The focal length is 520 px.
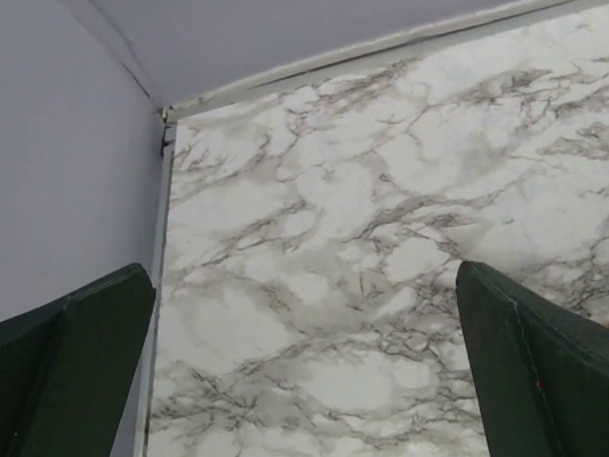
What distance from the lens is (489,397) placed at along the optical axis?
0.12 metres

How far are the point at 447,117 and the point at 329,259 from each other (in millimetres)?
192

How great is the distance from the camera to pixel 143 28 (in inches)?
23.65

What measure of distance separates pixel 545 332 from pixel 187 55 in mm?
620

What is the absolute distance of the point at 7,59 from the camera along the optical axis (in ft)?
1.54

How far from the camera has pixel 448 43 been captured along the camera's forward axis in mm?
578

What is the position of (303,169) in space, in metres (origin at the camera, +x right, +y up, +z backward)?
(-0.001, 0.064, -0.566)

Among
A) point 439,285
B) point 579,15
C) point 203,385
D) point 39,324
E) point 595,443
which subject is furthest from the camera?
point 579,15

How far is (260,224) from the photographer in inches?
21.72

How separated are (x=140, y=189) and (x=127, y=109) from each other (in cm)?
10.0

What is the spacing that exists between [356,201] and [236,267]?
0.14 metres

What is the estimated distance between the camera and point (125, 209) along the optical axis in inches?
23.51

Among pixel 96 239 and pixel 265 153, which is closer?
pixel 96 239

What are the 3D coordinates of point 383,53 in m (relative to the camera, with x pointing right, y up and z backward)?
(0.093, 0.206, -0.605)

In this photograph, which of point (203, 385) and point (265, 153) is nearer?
point (203, 385)

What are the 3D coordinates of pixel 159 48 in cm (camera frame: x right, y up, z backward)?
(-17.5, 21.7, -62.7)

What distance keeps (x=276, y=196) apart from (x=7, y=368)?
0.48 m

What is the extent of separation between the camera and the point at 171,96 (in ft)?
2.27

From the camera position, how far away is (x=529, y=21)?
0.55 m

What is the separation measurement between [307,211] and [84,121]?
25.4 cm

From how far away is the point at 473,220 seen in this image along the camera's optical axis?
474mm

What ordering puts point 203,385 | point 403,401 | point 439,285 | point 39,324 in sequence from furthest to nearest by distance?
point 203,385
point 439,285
point 403,401
point 39,324
